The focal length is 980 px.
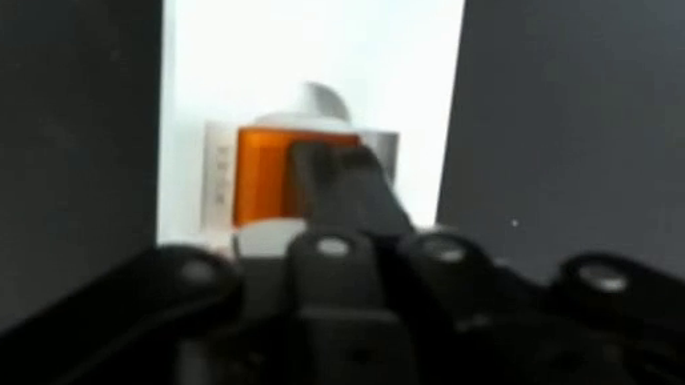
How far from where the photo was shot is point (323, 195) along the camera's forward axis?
150mm

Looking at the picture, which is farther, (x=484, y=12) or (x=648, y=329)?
(x=484, y=12)

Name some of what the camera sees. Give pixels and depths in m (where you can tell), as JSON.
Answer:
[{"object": "orange switch", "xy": [264, 180], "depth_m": 0.172}, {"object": "white extension cord", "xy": [279, 23]}]

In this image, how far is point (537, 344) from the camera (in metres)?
0.108

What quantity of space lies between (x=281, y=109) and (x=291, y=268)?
50 millimetres

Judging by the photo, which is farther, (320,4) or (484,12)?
(484,12)

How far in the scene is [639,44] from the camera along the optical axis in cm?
21.1

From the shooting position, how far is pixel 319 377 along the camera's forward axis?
3.83 inches

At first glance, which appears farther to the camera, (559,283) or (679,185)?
(679,185)

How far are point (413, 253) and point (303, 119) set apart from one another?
0.047 m

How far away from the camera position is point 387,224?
5.66 inches

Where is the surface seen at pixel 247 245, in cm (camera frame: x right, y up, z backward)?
(-1.4, -0.8, -14.4)

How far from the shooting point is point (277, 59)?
165 millimetres

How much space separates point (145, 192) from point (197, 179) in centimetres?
4.5

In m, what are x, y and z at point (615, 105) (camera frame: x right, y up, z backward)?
(0.055, 0.019, -0.216)

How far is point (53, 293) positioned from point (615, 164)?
0.127 m

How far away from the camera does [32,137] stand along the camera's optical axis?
0.681ft

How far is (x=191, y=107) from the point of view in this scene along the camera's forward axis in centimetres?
16.7
